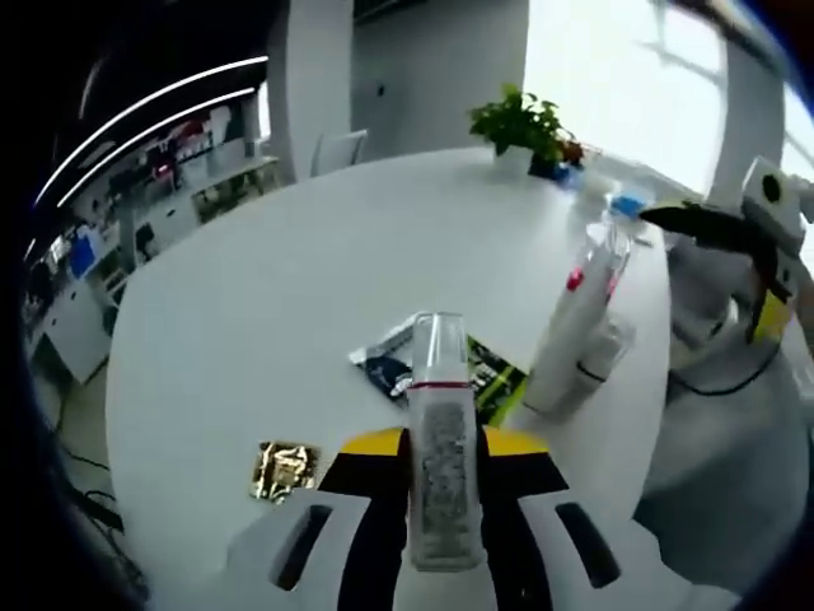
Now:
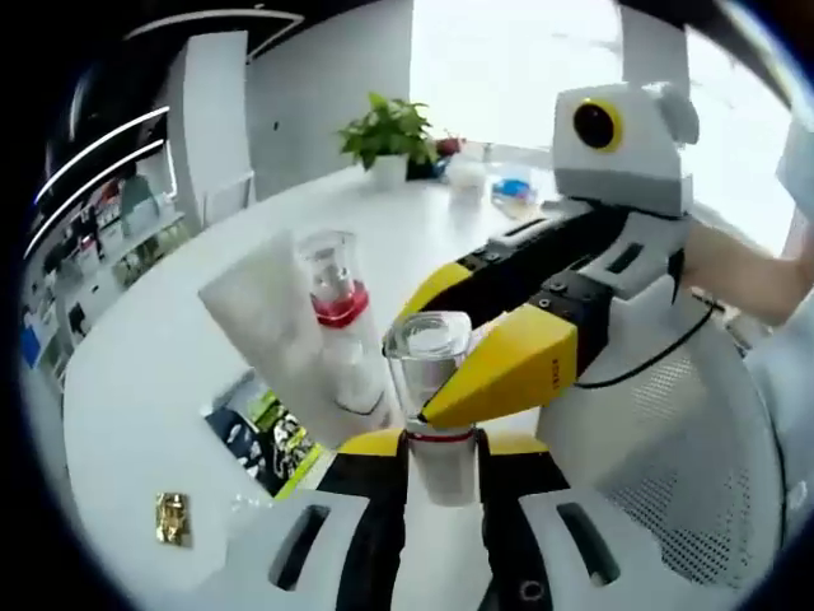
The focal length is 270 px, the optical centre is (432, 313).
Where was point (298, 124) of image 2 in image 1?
[404, 94]
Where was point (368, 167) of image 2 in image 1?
[499, 153]
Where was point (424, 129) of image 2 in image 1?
[555, 128]
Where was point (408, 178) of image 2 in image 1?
[530, 172]
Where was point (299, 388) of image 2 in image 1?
[578, 348]
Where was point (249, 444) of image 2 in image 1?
hidden
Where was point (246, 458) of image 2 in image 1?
hidden
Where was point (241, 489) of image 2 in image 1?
hidden
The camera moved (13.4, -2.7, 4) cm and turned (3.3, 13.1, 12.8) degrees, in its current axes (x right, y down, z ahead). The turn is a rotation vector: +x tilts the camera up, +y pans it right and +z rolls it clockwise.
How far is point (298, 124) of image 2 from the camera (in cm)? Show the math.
In image 1: (404, 94)
Lens distortion: too large to triangulate
Depth ≈ 198.8 cm
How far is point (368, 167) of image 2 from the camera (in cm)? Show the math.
In image 1: (499, 153)
Lens distortion: too large to triangulate
Depth ≈ 77.7 cm
